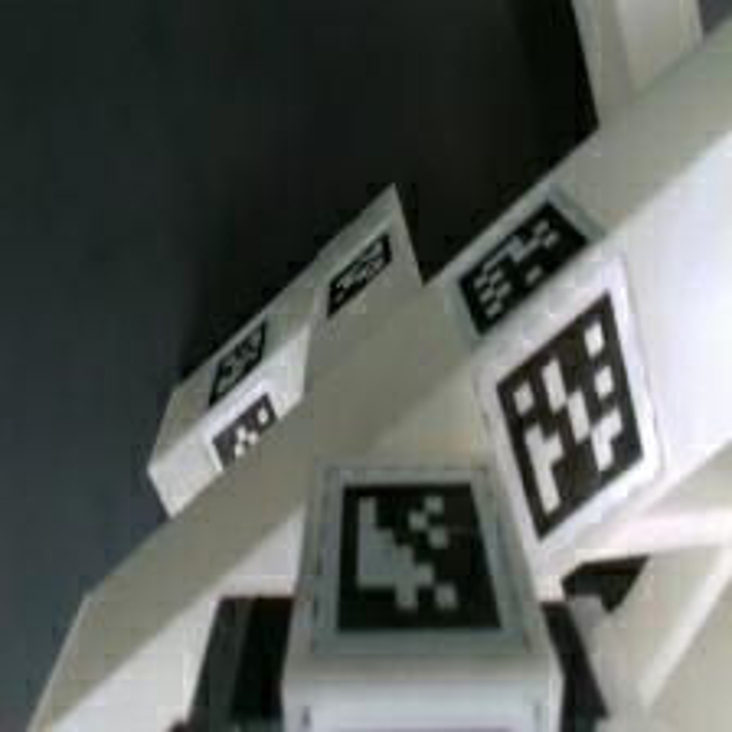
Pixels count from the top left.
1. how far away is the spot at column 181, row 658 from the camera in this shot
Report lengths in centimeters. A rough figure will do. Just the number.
11
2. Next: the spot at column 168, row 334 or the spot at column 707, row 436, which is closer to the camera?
spot at column 707, row 436
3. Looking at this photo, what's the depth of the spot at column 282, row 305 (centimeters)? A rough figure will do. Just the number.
17
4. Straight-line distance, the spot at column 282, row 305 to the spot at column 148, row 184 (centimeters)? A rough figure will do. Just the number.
5
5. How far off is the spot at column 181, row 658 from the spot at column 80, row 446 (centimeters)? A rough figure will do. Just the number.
11
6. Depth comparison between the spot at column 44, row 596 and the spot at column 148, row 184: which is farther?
spot at column 44, row 596
